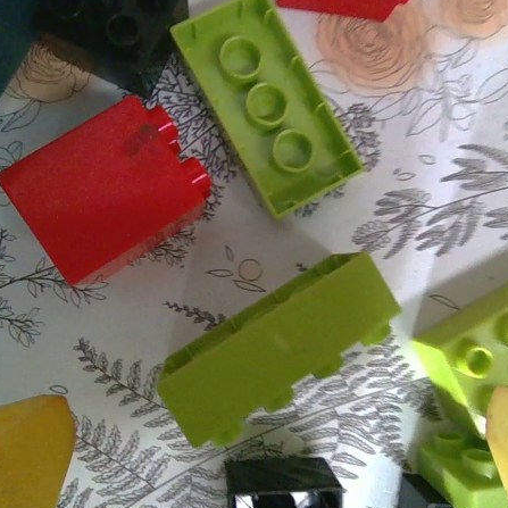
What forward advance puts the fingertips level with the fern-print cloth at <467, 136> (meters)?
0.088 m.
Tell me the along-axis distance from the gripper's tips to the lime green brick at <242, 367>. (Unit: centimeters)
1.7 cm.
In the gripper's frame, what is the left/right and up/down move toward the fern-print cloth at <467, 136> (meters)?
0.067 m right and 0.041 m up.
